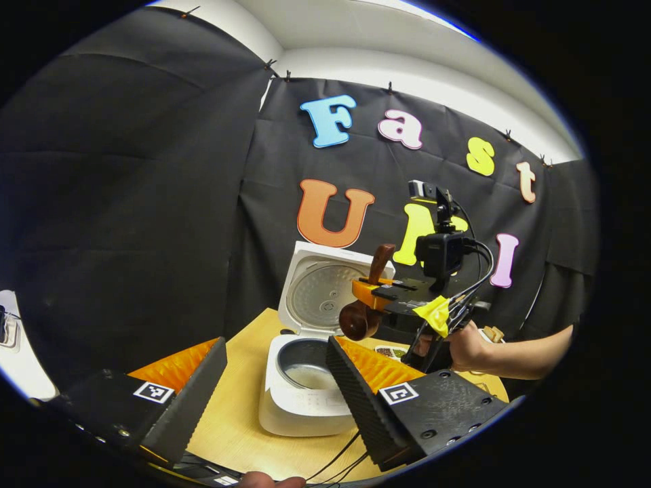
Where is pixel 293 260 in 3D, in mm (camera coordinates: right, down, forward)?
(-58, 35, 397)

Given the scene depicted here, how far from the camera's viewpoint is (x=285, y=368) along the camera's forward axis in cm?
40.8

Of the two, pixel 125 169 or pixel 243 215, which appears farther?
pixel 243 215

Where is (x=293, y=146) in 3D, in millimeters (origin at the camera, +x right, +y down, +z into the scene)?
(-121, -485, 856)

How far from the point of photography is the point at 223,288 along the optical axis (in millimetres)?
850

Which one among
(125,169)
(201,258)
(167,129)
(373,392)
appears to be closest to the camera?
(373,392)

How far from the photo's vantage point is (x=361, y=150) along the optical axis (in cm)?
85.4

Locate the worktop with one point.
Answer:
[232,434]

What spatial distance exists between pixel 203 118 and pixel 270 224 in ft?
1.810

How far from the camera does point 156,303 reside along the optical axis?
0.555m

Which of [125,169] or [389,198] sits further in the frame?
[389,198]

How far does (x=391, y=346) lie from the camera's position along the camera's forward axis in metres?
0.723

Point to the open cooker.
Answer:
(302, 393)

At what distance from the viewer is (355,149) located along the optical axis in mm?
855

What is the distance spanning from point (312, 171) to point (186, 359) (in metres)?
0.888

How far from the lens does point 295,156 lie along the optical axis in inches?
33.87

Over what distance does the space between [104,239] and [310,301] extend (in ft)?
1.925

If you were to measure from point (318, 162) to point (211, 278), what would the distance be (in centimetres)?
71.1

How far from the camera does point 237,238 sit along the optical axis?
858mm
